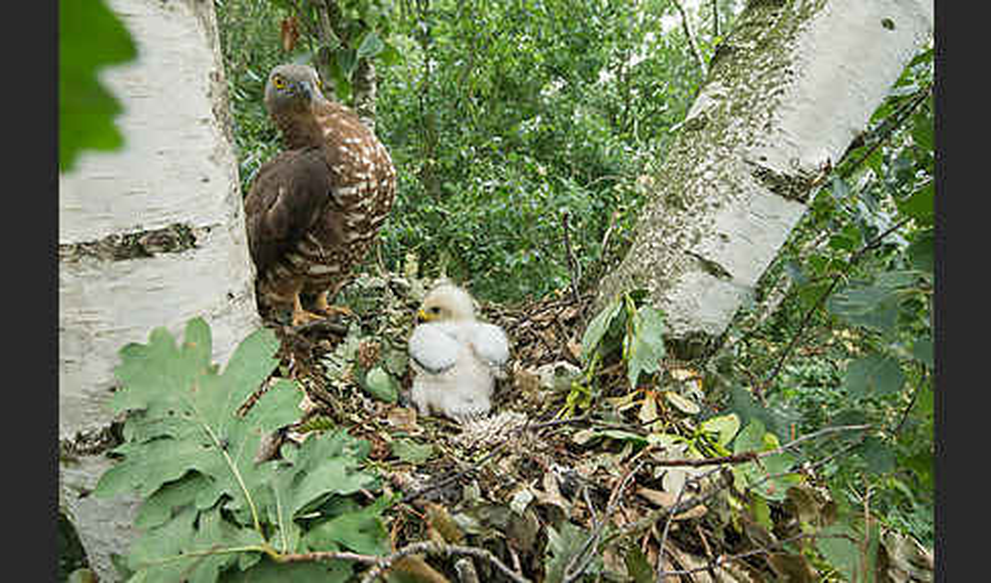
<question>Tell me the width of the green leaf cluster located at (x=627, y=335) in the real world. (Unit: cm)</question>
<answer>10.9 cm</answer>
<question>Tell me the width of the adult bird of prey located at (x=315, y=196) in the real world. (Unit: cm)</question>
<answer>25.6 cm</answer>
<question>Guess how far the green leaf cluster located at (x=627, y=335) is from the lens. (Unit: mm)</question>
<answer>792 mm</answer>
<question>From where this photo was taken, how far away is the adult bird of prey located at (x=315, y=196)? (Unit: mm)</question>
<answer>1153 mm</answer>
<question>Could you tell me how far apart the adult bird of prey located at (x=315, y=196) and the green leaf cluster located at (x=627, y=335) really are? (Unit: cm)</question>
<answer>62.7 cm</answer>
